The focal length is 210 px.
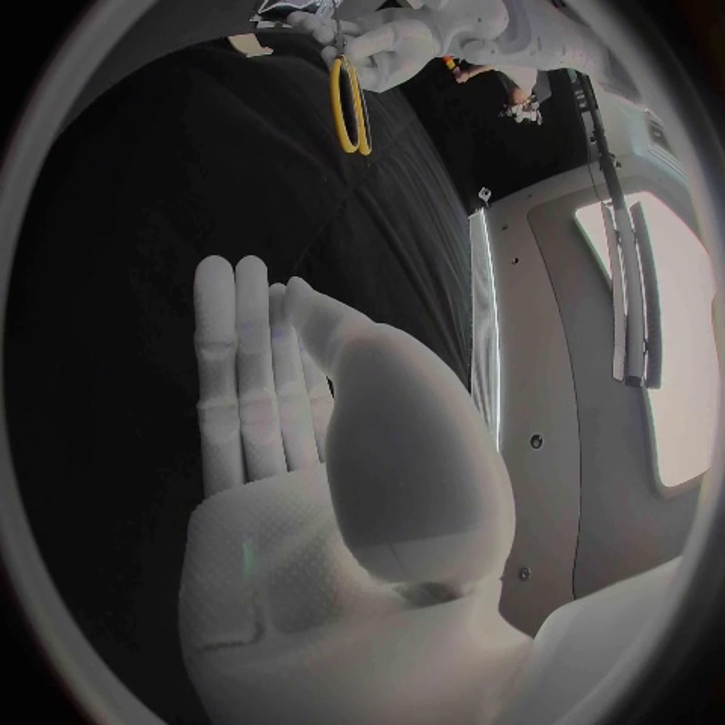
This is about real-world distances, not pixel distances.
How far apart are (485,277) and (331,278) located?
71.45 inches

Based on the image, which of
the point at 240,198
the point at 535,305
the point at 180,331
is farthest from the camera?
the point at 535,305

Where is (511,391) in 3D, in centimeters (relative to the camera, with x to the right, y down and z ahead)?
(105.4, 16.4, 114.7)

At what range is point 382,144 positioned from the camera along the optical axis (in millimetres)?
918

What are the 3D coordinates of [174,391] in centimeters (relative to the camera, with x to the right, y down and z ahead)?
(-33.1, 4.4, 28.2)

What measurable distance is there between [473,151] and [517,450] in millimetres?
2646

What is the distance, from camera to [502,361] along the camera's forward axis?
1.283 m

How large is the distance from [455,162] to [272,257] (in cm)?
274.5

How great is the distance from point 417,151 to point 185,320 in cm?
188.3

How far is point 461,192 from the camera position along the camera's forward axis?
7.095 ft

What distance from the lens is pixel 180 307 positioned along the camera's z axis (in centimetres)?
30.0

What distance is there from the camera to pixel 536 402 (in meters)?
0.984

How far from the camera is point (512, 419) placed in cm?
106.8

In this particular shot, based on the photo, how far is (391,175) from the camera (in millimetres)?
926

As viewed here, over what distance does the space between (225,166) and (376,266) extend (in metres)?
0.566

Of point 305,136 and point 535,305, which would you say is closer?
point 305,136

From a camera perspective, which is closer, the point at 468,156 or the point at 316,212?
the point at 316,212

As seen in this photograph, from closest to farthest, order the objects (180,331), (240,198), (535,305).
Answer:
(180,331)
(240,198)
(535,305)

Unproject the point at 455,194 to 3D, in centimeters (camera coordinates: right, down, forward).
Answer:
(122.2, -165.7, 201.7)

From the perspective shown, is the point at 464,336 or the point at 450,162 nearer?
the point at 464,336

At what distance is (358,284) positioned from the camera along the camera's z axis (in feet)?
2.173

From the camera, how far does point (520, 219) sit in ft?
5.386

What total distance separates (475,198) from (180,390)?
10.594 feet
